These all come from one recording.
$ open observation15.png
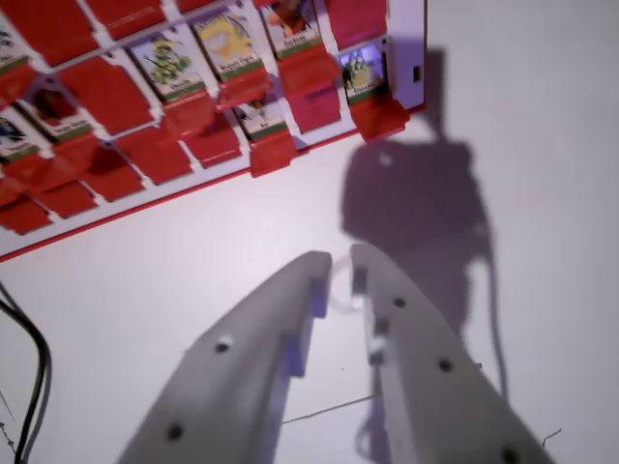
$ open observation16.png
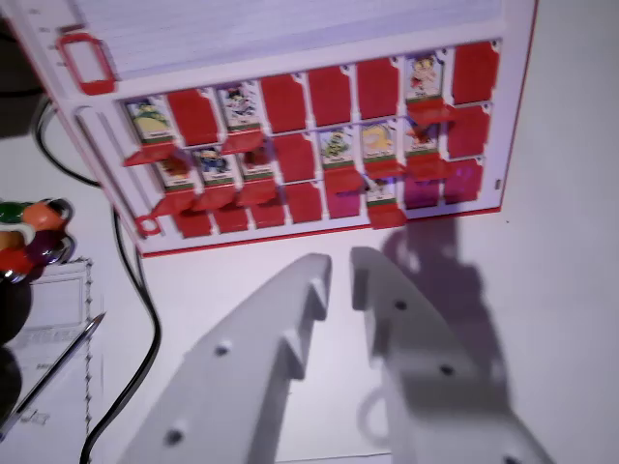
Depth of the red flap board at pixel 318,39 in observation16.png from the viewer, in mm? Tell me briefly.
About 205mm from the camera.
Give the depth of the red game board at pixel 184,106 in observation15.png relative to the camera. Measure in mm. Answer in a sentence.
The depth is 169mm.
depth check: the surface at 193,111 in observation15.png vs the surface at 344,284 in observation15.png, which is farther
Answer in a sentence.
The surface at 344,284 in observation15.png is further away.
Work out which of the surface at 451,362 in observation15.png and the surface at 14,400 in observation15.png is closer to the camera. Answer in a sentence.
The nearer one is the surface at 451,362 in observation15.png.
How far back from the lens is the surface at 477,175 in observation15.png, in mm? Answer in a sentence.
The surface at 477,175 in observation15.png sits about 216mm away.
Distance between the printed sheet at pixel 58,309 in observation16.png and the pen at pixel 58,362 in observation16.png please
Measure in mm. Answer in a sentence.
The distance is about 45mm.
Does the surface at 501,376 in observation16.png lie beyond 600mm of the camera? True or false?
false
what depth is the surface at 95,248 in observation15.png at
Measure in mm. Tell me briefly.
228mm.
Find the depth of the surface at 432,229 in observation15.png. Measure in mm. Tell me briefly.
Around 220mm.
